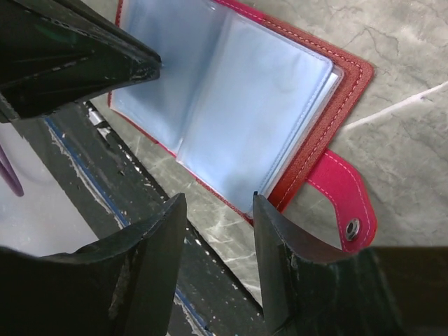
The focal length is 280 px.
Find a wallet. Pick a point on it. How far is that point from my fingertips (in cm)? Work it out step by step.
Where the fingertips would meet: at (219, 200), depth ≈ 14.9 cm
Wallet: at (250, 98), depth ≈ 14.6 cm
Ahead = object depth - fingertip depth = 14.6 - 14.9 = -0.3 cm
Right of the fingertips ≈ 1.7 cm
Down from the fingertips ≈ -5.5 cm
Distance = √(ahead² + right² + down²) = √((-0.3)² + 1.7² + (-5.5)²) = 5.8 cm
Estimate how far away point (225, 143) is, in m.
0.162
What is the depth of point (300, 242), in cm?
8.3
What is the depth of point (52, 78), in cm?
14.1
